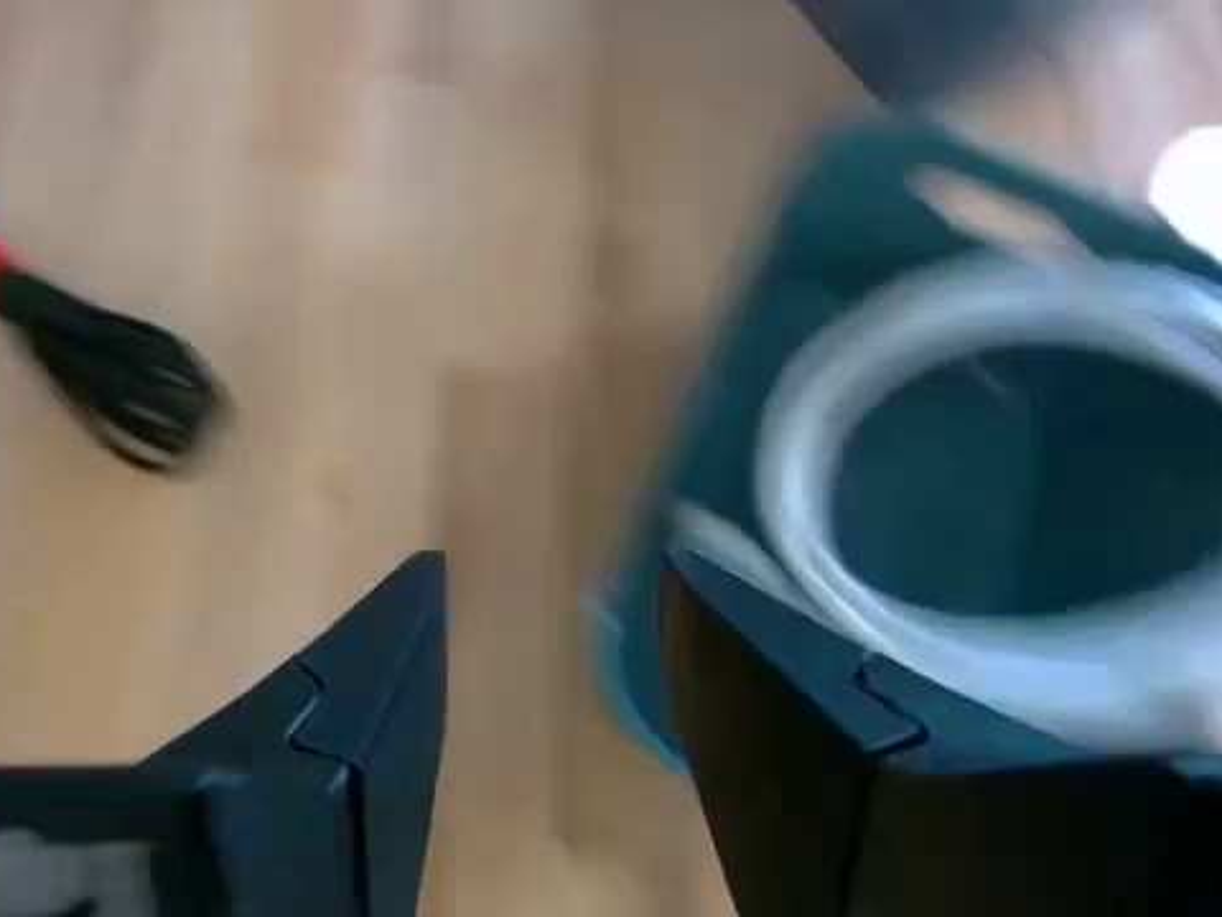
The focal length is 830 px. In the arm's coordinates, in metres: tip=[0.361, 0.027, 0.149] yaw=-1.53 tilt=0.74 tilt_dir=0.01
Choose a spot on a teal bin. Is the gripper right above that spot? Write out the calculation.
Teal bin: pixel (1006, 436)
Spot straight below the gripper: (512, 706)
Gap right in the image ≈ 0.176 m
Gap up in the image ≈ 0.092 m
Image right, in the arm's axes = (cos(yaw), sin(yaw)) = (cos(-1.53), sin(-1.53)) = (0.041, -0.999)
Image up, in the arm's axes = (-sin(yaw), cos(yaw)) = (0.999, 0.041)
Move = gap right * image right + gap up * image up = 0.176 * (0.041, -0.999) + 0.092 * (0.999, 0.041) = (0.099, -0.172) m
Goal = tip + move = (0.361, 0.027) + (0.099, -0.172) = (0.460, -0.145) m
Distance to move = sqrt(0.099^2 + (-0.172)^2) = 0.198 m
Lined up (within 0.02 m)? 0.198 >= 0.02, so no
